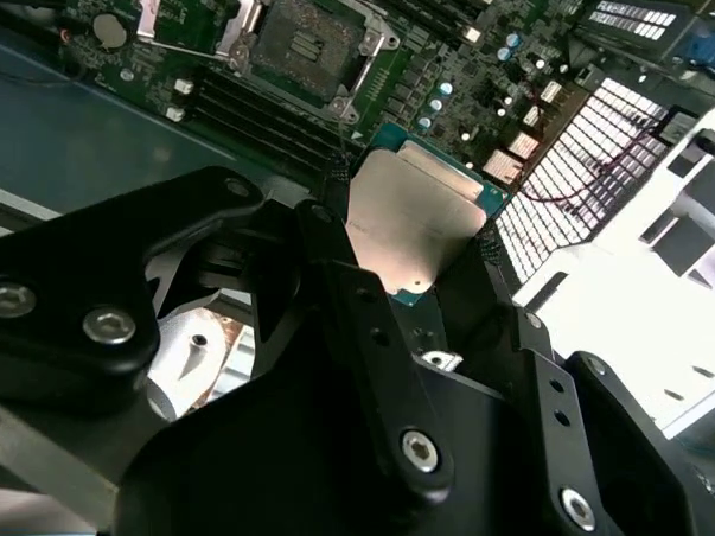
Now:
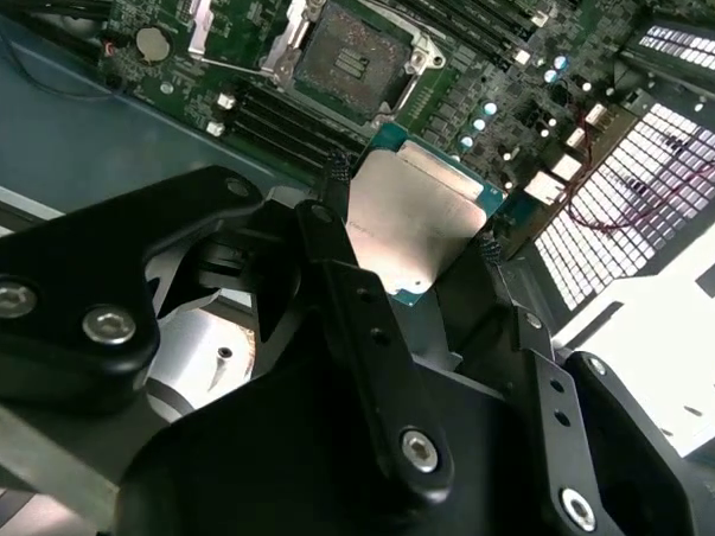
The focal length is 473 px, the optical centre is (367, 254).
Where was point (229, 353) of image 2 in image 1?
[203, 341]
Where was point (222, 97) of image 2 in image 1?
[179, 82]
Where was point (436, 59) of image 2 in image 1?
[391, 40]
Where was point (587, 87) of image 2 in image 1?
[540, 64]
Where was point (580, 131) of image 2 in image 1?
[535, 108]
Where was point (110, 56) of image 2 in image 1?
[68, 43]
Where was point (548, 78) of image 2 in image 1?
[501, 57]
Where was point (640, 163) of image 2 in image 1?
[590, 136]
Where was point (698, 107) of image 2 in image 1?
[642, 78]
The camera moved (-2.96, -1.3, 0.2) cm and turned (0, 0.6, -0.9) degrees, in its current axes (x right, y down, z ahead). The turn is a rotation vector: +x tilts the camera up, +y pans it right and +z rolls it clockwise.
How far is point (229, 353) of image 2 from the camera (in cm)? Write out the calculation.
Match in image 1: (203, 341)
Lens distortion: small
Corrected for the turn = (203, 341) rotated by (0, -0.6, 0.9) degrees = (196, 339)
Shift in x = 196 - 229 = -33 px
Pixels from centre = 196 - 367 = -171 px
Depth = (focal length * move right - pixels from centre * move ahead) / shift = (473 * (-2.96) - (-171) * 0.2) / (-33) = (-1400.08 - (-34.2)) / (-33) = -1365.88 / (-33) = 41.4 cm
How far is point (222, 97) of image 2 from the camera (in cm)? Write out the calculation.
Match in image 1: (179, 82)
Lens distortion: small
Corrected for the turn = (179, 82) rotated by (0, -0.6, 0.9) degrees = (176, 78)
Shift in x = 176 - 222 = -46 px
Pixels from centre = 176 - 367 = -191 px
Depth = (focal length * move right - pixels from centre * move ahead) / shift = (473 * (-2.96) - (-191) * 0.2) / (-46) = (-1400.08 - (-38.2)) / (-46) = -1361.88 / (-46) = 29.6 cm
